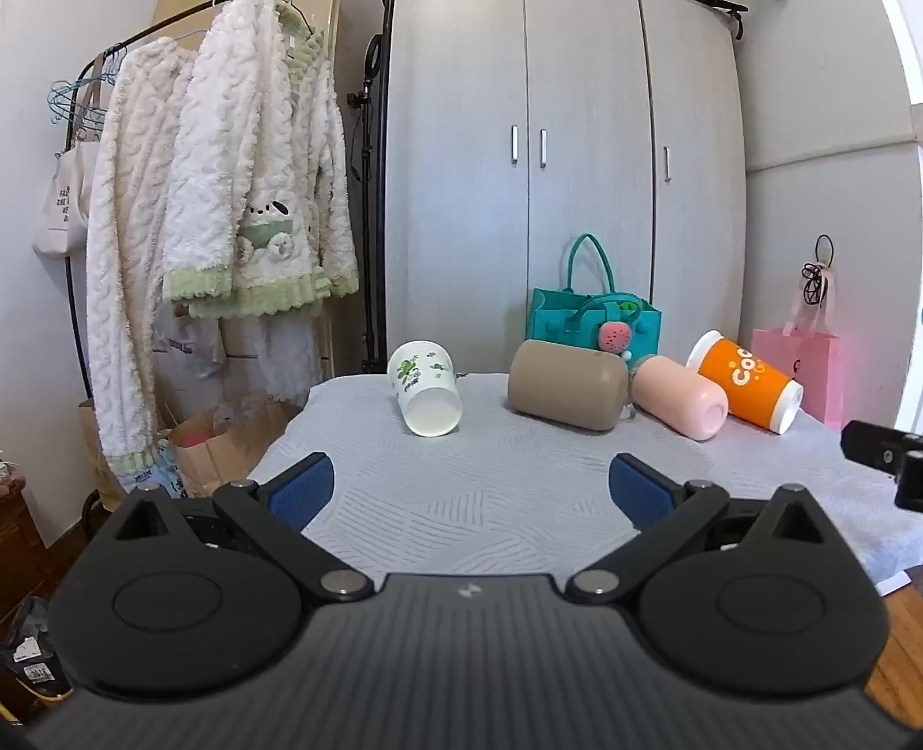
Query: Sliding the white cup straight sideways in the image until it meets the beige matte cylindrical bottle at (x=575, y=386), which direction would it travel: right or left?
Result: right
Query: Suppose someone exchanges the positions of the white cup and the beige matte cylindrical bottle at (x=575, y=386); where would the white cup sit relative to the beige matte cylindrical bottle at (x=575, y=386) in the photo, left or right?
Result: right
